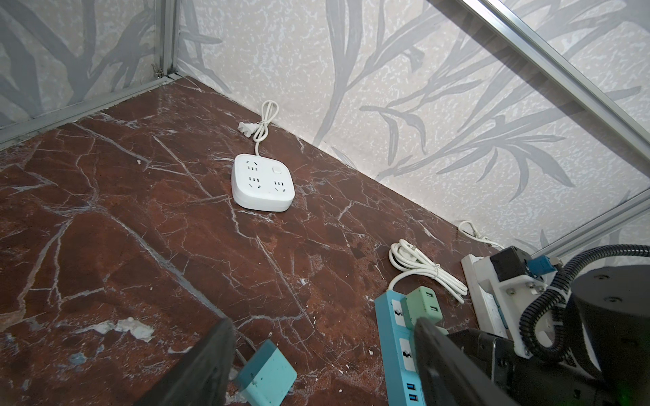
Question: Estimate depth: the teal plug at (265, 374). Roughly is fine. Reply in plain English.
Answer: Roughly 21 centimetres from the viewpoint.

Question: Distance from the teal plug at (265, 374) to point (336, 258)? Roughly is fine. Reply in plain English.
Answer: That's roughly 20 centimetres.

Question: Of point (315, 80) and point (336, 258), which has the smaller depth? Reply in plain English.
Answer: I'd say point (336, 258).

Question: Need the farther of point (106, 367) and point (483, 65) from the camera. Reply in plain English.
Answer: That would be point (483, 65).

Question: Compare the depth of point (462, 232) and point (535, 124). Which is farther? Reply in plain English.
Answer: Point (462, 232) is the farther one.

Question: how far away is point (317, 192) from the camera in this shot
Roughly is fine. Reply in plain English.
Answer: Maybe 47 centimetres.

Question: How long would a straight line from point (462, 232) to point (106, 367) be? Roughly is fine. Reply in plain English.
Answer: Somewhere around 75 centimetres.

